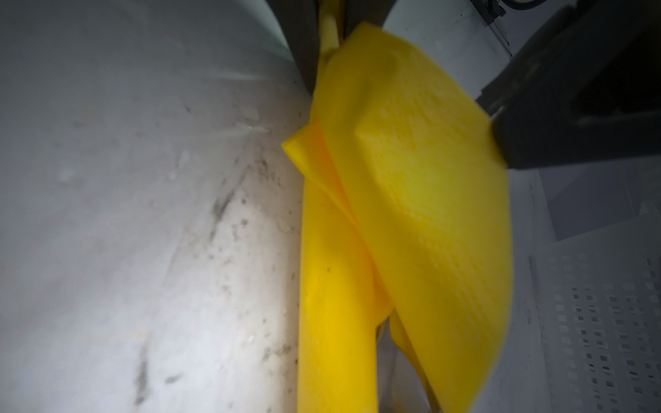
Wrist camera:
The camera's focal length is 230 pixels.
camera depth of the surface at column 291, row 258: 7.4 centimeters.
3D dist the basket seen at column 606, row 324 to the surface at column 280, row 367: 33.6 centimeters.
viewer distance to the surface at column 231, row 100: 7.2 centimeters.
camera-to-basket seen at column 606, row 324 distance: 23.0 centimeters.
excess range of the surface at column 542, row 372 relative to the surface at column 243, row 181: 18.2 centimeters.
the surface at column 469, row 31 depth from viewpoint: 30.4 centimeters.
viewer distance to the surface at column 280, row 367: 6.5 centimeters.
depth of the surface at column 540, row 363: 25.1 centimeters.
